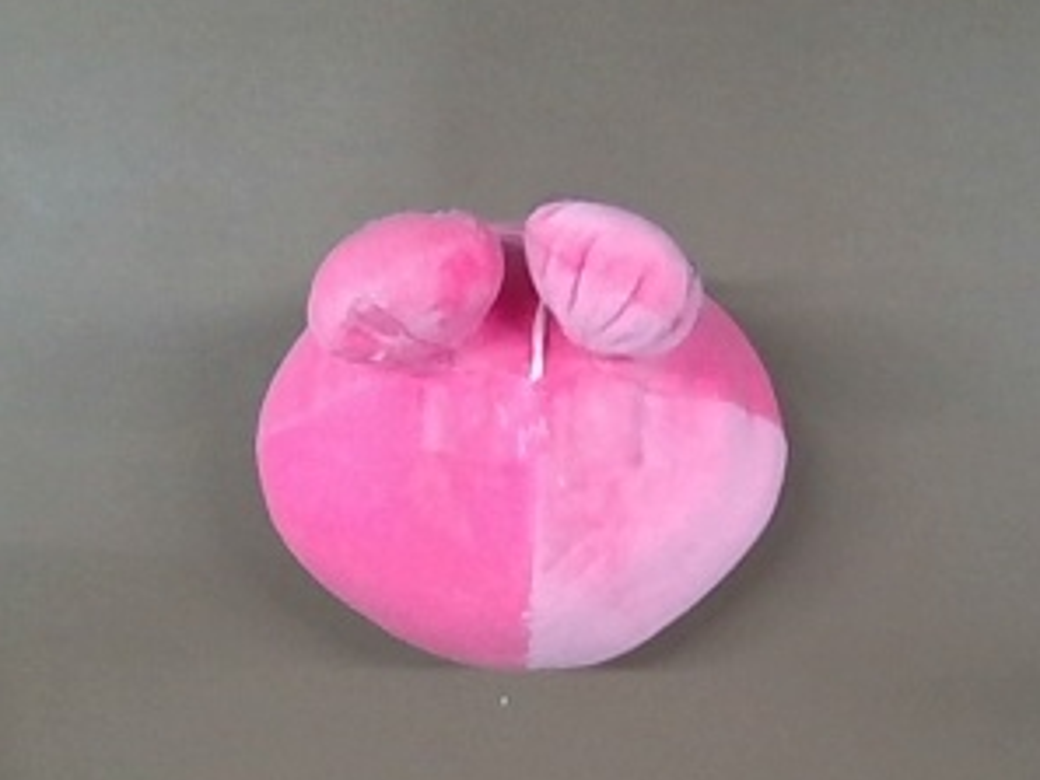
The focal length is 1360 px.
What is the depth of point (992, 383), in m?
0.546
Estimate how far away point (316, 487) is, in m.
0.472
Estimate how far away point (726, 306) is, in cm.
54.6
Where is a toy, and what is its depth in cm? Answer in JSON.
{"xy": [523, 431], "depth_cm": 42.8}
